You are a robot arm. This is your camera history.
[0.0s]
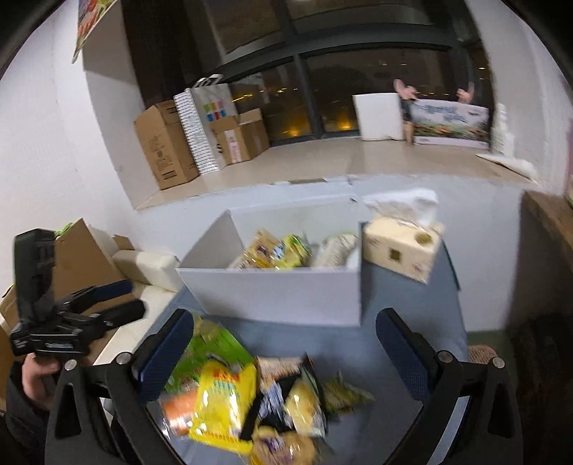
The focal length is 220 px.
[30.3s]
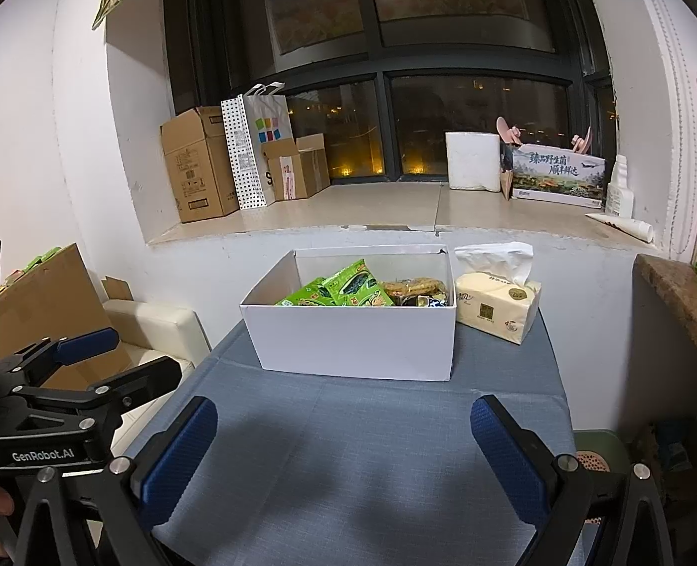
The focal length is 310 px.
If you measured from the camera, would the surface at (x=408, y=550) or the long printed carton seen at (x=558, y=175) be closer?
surface at (x=408, y=550)
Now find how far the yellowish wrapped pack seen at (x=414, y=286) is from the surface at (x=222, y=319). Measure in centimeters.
69.5
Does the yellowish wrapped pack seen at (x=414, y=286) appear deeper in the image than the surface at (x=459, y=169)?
no
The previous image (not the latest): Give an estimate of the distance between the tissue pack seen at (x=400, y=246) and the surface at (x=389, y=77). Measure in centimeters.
80.8
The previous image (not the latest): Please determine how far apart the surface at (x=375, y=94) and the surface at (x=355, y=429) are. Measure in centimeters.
86.4
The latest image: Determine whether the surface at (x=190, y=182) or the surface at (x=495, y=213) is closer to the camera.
surface at (x=495, y=213)
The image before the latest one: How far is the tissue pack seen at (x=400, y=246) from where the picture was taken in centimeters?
31.8
